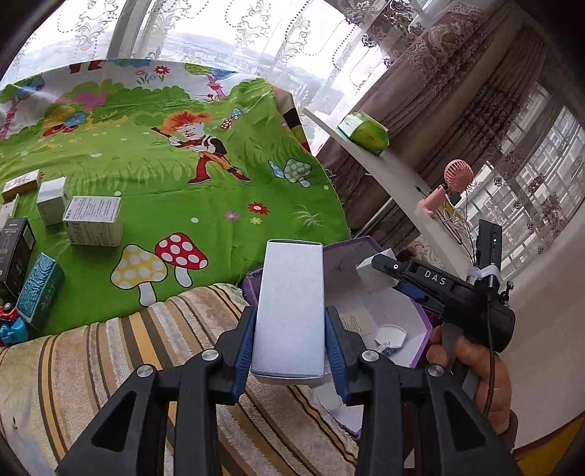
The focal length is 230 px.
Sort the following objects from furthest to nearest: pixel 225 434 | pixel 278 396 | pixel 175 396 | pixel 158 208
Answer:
pixel 158 208, pixel 278 396, pixel 225 434, pixel 175 396

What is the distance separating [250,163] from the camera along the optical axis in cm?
39.4

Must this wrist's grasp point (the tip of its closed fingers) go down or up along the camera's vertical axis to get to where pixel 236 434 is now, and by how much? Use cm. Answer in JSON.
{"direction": "down", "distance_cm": 6.7}

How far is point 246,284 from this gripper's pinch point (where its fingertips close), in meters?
0.13

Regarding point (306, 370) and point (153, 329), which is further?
point (153, 329)

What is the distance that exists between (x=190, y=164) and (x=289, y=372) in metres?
0.36

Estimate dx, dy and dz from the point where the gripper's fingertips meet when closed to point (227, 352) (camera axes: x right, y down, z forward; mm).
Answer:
(-24, 4, -50)

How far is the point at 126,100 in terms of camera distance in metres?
0.33

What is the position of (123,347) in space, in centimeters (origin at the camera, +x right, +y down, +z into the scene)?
(-10.8, 6.1, 10.8)

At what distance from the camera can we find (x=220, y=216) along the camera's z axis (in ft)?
0.98

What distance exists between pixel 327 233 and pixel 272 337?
30.9cm

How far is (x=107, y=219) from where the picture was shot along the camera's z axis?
171mm

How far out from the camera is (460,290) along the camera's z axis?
0.478 feet

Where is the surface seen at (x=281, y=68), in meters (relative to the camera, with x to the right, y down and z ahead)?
(-0.023, -0.617, 0.568)

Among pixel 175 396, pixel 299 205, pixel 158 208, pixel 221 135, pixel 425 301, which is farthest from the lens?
pixel 221 135

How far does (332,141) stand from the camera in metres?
0.91

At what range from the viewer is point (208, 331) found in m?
0.15

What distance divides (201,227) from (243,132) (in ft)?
0.81

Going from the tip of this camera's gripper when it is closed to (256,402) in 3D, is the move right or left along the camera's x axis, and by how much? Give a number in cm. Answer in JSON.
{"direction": "left", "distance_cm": 2.0}

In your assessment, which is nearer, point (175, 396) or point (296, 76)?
point (175, 396)

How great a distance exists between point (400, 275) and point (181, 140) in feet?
1.44

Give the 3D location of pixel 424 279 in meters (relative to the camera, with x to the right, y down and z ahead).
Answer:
(0.118, 0.022, 0.170)

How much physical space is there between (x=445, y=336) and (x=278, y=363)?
6.60 inches

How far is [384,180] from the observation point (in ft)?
1.56

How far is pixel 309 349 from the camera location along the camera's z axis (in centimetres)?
10.1

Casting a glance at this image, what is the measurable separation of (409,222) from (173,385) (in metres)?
1.54
